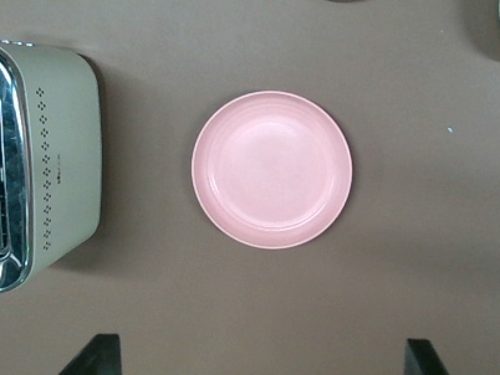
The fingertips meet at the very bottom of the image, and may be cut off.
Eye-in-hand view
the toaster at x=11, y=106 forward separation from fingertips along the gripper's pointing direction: 28 cm
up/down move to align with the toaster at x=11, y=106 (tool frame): up by 11 cm
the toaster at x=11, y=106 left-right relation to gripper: left
